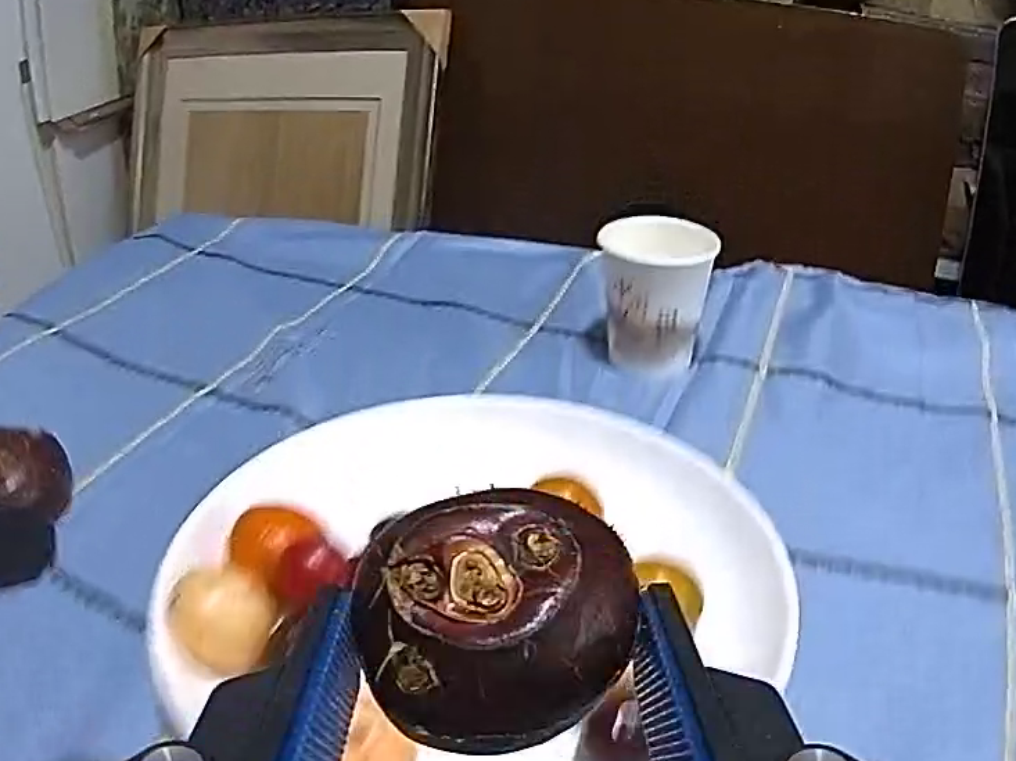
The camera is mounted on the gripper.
### Would a gripper nudging the brown board at x=789, y=125 straight to the image's vertical midline push it right or left?
left

### To get the brown board at x=789, y=125 more centred, should the arm rotate the camera a bit left?
no

